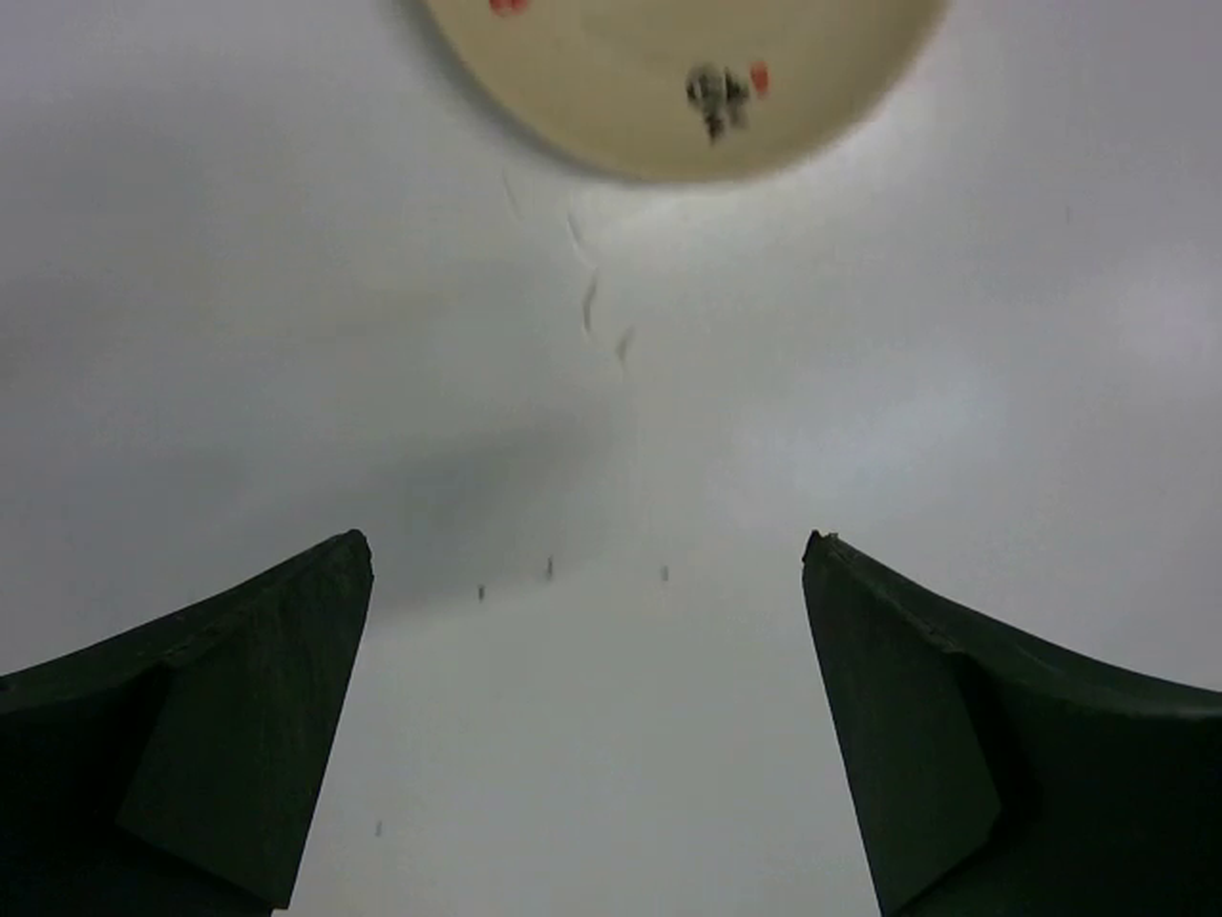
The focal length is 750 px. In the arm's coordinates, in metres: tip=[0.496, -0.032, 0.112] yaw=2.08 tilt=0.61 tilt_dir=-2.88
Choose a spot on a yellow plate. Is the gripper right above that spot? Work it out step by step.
Yellow plate: pixel (676, 90)
Where the gripper would land: (547, 437)
Offset right in the picture ≈ 0.038 m
Offset up in the picture ≈ 0.099 m
Picture right, in the arm's axes = (cos(yaw), sin(yaw)) = (cos(2.08), sin(2.08)) = (-0.487, 0.873)
Picture up, in the arm's axes = (-sin(yaw), cos(yaw)) = (-0.873, -0.487)
Move = offset right * picture right + offset up * picture up = 0.038 * (-0.487, 0.873) + 0.099 * (-0.873, -0.487) = (-0.105, -0.015) m
Goal = tip + move = (0.496, -0.032) + (-0.105, -0.015) = (0.391, -0.047) m
Distance to move = sqrt((-0.105)^2 + (-0.015)^2) = 0.106 m
Lined up (within 0.02 m)? 0.106 >= 0.02, so no
